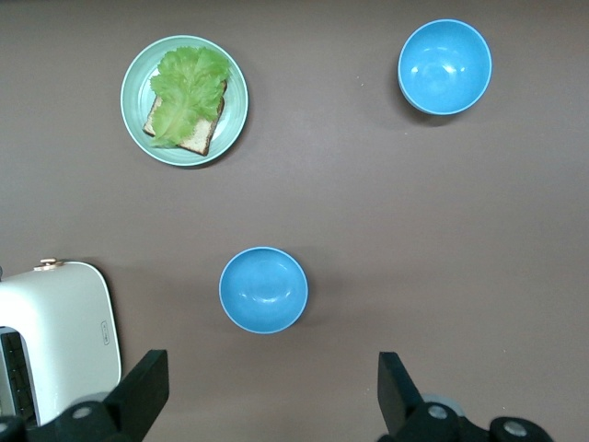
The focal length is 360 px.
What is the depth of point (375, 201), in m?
0.577
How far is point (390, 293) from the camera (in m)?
0.588
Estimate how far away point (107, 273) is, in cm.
59.7
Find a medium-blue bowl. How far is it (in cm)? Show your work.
Position in the image: (444, 59)
Edges: (444, 19), (444, 114)
Apparent size = 114 - 19 = 95 px
Real size ~ 13.3 cm
Distance = focal length * real size / apparent size = 360 * 13.3 / 95 = 50.4 cm
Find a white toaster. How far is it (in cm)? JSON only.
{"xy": [60, 354], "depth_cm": 46.0}
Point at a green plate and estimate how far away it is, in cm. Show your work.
Position in the image: (138, 97)
Edges: (138, 54), (229, 145)
Apparent size = sqrt((229 - 138)**2 + (145 - 54)**2) = 129 px
Real size ~ 19.8 cm
Distance = focal length * real size / apparent size = 360 * 19.8 / 129 = 55.3 cm
